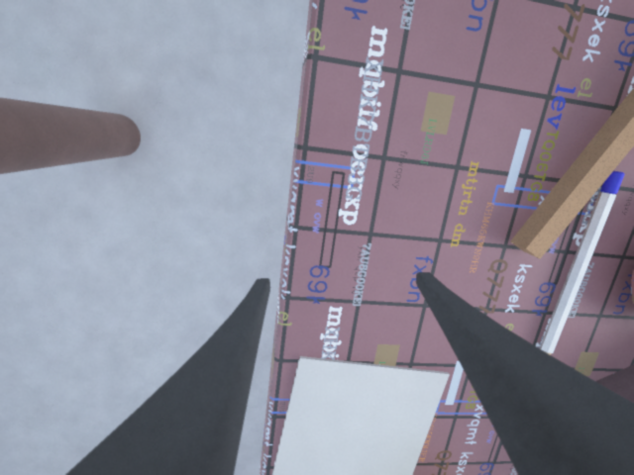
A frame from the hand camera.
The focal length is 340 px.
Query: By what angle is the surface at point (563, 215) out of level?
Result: 0 degrees
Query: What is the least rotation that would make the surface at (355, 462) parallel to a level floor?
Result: 0 degrees
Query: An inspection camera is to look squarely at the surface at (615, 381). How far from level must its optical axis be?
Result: 0 degrees
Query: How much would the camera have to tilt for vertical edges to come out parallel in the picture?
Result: 72 degrees
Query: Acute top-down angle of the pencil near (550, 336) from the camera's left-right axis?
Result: 81 degrees
